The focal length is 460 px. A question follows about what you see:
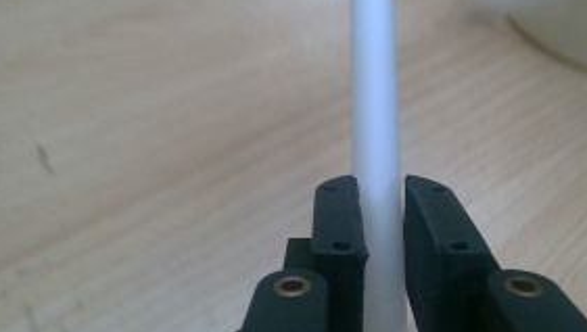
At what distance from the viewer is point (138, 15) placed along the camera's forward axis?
9.91 inches

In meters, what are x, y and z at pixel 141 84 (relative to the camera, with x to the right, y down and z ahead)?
(-0.072, -0.039, 0.226)

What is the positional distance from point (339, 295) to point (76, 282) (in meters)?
0.134

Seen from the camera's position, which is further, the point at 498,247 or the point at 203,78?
the point at 203,78

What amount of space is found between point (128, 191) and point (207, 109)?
0.051 meters

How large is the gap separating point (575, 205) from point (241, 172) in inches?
5.68

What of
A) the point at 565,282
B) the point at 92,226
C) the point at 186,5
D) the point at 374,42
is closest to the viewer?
the point at 374,42

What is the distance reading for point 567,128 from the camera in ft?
0.670

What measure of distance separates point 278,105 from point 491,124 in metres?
0.100

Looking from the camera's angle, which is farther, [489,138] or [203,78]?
[203,78]

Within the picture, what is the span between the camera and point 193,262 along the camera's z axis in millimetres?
177

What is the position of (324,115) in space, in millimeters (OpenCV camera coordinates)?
(15, -23, 212)

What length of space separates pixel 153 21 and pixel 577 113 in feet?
0.719

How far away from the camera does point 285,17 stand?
24.8 cm

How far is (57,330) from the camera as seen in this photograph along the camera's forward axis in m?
0.166

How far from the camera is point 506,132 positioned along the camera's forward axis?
20.4cm

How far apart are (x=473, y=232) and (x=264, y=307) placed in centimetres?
4.0

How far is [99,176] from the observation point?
200 mm

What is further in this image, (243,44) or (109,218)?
(243,44)

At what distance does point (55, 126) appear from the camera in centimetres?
21.5

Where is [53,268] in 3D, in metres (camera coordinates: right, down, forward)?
(-0.091, 0.039, 0.179)

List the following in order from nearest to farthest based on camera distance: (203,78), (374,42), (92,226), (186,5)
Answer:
(374,42), (92,226), (203,78), (186,5)

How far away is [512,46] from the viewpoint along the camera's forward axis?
0.762ft
